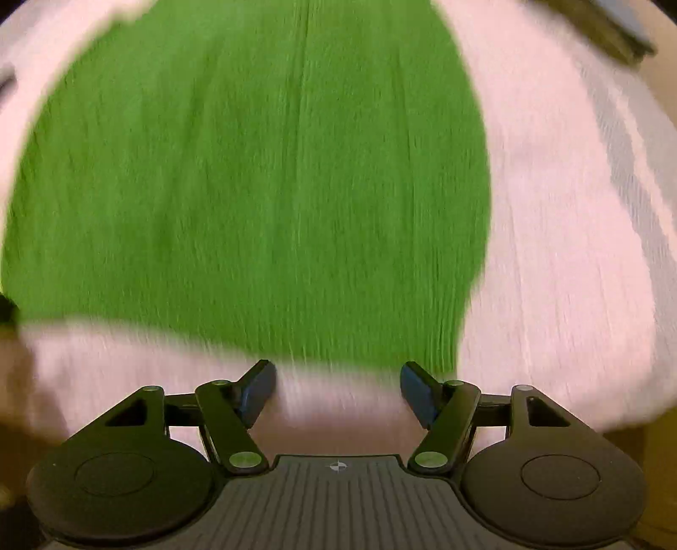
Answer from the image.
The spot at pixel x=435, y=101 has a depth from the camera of 15.9 cm.
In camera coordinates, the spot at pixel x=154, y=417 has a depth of 6.7 cm.
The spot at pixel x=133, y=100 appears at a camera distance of 15.3 cm.
